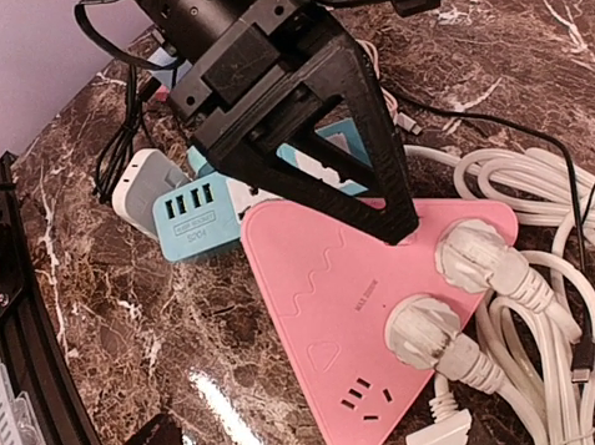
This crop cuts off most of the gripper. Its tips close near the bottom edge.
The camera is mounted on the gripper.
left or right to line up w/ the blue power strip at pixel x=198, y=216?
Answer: left
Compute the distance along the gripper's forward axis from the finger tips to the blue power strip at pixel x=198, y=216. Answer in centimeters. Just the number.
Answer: 19.2
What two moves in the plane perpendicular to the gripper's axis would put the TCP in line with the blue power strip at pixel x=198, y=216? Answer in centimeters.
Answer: left: 8.5, then down: 2.8
